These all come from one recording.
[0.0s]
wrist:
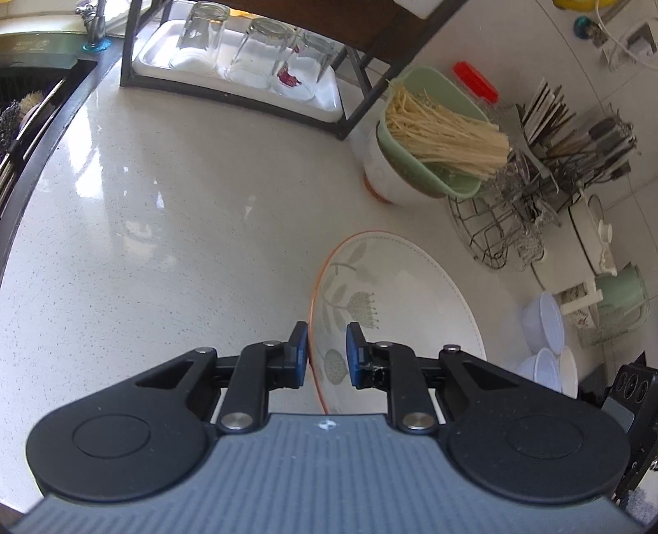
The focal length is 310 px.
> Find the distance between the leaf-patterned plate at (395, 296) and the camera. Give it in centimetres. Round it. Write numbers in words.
Twenty-one centimetres.
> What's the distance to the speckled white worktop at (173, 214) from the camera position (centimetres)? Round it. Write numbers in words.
Twenty-three centimetres.
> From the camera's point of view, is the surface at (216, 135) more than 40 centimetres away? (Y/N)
N.
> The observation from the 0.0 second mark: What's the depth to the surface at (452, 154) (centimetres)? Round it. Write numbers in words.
Twenty-nine centimetres.
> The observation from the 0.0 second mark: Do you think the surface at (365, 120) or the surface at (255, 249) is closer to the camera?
The surface at (255, 249).
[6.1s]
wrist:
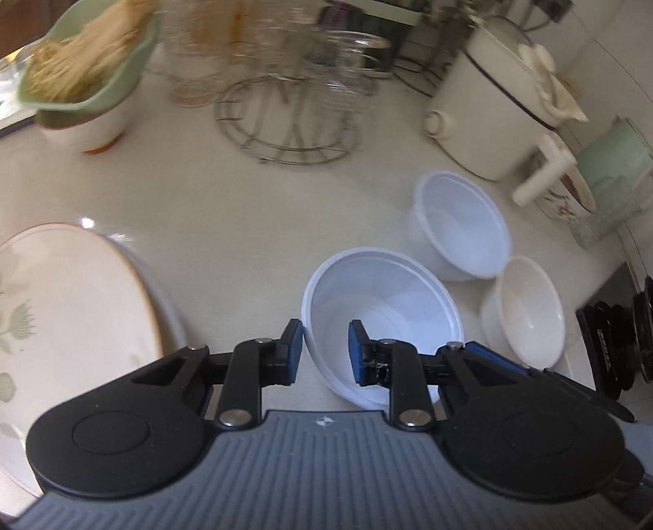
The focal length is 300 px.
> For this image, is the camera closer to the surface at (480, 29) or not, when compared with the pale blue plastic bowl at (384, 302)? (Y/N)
N.
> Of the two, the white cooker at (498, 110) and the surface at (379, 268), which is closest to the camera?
The surface at (379, 268).
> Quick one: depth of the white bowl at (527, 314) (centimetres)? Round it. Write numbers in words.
Twenty-nine centimetres.
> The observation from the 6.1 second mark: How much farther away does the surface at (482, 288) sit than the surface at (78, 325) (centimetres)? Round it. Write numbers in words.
Fourteen centimetres.
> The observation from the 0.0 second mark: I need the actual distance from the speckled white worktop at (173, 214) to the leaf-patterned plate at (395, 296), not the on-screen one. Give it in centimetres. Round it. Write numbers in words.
Nineteen centimetres.
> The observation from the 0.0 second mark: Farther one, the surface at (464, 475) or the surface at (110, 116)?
The surface at (110, 116).
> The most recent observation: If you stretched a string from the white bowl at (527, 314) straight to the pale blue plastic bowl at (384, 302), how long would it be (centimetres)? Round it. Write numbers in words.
Twenty-one centimetres.
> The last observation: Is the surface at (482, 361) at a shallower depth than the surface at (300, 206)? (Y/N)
Y.
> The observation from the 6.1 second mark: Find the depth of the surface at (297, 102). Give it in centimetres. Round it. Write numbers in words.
Thirty-four centimetres.
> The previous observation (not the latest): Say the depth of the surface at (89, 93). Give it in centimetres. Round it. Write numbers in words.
Twenty-two centimetres.
